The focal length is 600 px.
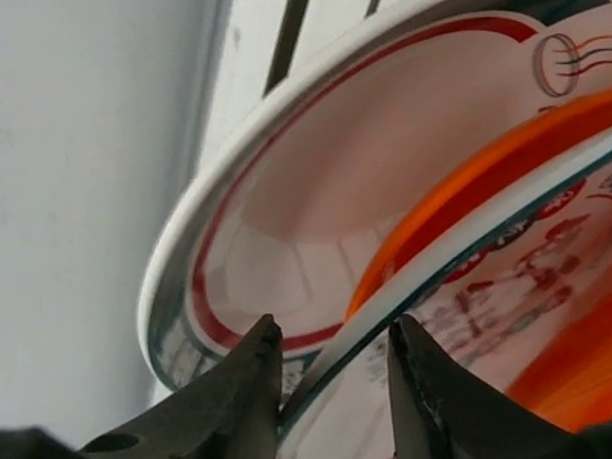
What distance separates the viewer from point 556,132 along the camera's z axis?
15.6 cm

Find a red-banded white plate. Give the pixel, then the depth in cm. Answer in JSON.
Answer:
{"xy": [335, 167], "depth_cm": 19.5}

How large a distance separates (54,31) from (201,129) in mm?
124

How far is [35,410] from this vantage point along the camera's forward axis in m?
0.657

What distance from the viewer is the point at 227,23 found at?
1.316ft

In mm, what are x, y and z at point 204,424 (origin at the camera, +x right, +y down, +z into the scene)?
(-14, 26, 82)

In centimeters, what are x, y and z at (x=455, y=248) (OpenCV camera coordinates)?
(3.2, 0.4, 12.6)

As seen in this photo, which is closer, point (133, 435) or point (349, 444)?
point (133, 435)

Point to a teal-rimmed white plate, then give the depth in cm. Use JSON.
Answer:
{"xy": [580, 259], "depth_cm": 20.5}

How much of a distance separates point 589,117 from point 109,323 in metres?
0.575

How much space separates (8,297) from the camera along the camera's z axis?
51.4 cm

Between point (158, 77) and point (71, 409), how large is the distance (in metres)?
0.435

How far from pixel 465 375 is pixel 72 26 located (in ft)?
1.213

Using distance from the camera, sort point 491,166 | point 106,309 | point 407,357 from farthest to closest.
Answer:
point 106,309 > point 491,166 > point 407,357

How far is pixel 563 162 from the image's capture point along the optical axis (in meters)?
0.124

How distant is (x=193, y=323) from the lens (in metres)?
0.197

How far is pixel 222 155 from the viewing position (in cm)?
13.6

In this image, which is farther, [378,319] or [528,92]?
[528,92]

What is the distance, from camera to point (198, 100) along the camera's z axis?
466 mm
